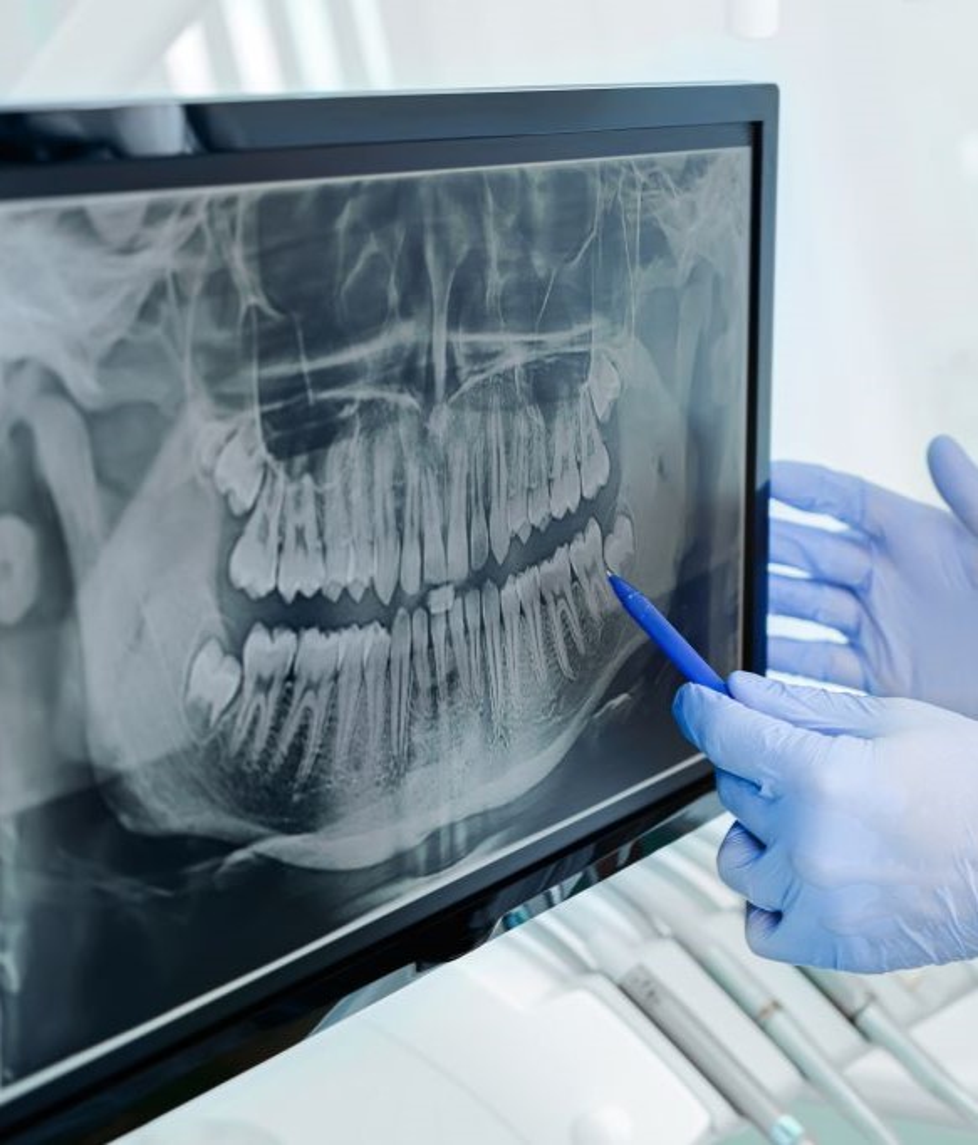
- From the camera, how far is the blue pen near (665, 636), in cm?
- 72.6 centimetres or so.
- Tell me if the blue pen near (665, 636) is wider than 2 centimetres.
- No
